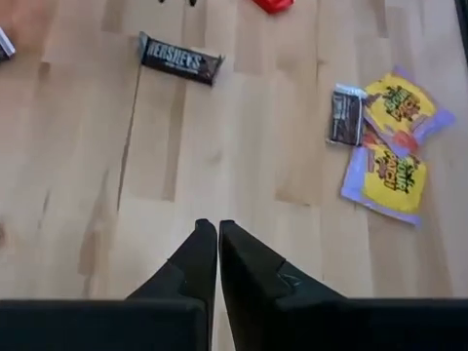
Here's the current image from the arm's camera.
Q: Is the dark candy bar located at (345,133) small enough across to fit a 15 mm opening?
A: Nope.
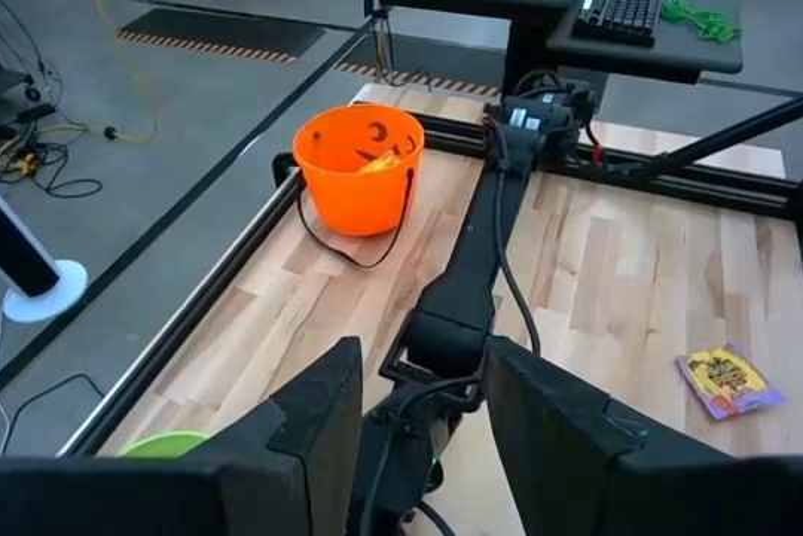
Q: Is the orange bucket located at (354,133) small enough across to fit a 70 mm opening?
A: Nope.
